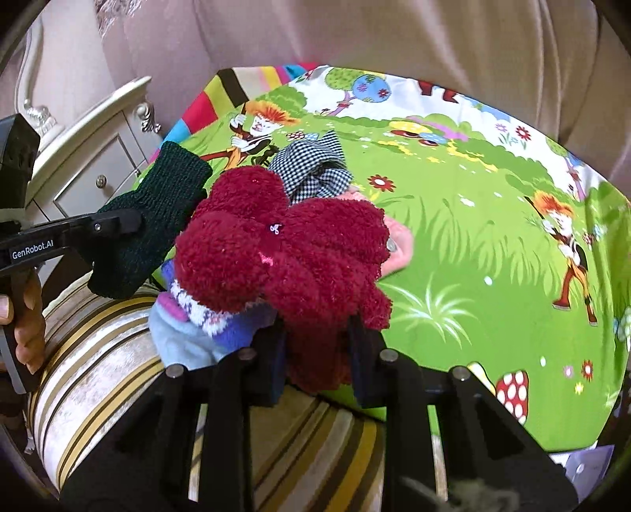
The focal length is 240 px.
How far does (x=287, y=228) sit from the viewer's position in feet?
0.386

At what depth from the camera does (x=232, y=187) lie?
11.1 cm

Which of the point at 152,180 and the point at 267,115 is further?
the point at 267,115

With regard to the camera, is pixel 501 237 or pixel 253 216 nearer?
pixel 253 216

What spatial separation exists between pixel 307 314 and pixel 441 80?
0.599 metres

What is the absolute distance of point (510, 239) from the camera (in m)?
0.247

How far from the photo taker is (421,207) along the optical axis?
11.33 inches

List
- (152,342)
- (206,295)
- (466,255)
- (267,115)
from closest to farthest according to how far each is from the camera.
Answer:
(206,295) < (152,342) < (466,255) < (267,115)

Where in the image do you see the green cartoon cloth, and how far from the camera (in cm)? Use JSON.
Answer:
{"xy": [493, 252], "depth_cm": 23.8}

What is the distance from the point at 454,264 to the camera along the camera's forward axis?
235 millimetres

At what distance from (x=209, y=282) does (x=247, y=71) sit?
1.731 feet

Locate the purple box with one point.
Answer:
(584, 465)

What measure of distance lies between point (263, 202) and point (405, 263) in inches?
6.20

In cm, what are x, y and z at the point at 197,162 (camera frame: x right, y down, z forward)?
(-10.8, -7.3, 18.8)

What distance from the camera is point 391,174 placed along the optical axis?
0.332 meters

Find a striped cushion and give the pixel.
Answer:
(118, 374)

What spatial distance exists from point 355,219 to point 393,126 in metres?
0.405

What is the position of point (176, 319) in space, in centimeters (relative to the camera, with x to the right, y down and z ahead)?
(-11.3, 5.9, 16.2)

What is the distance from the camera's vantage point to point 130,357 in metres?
0.127

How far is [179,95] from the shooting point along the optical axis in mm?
492
